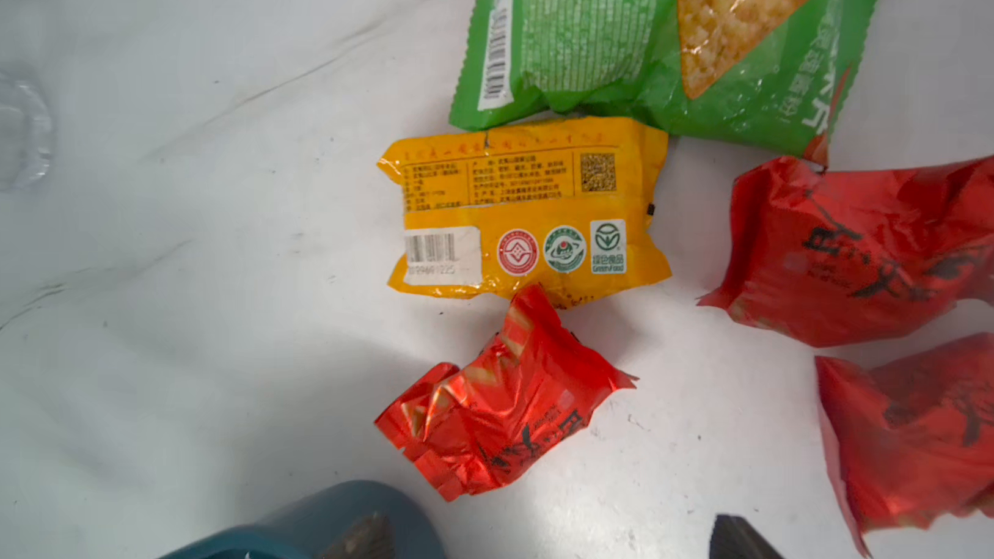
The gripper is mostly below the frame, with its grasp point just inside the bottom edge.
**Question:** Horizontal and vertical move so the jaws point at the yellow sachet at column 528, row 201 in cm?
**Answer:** Move 1.1 centimetres to the left and 5.4 centimetres up to align with the yellow sachet at column 528, row 201.

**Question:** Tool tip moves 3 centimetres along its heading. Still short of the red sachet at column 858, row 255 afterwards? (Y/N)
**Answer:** Y

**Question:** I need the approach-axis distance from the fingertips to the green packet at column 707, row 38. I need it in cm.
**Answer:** That'd be 8.5 centimetres.

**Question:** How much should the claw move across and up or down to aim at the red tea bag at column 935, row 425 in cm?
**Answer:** About 9.6 centimetres to the right and 1.5 centimetres up.

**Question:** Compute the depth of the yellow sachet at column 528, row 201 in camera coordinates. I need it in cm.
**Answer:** It's about 14.4 centimetres away.

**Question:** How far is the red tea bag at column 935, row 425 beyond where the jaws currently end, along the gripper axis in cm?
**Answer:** About 1.9 centimetres, forward only.

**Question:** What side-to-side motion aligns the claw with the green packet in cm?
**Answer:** Just about 4.5 centimetres to the right.

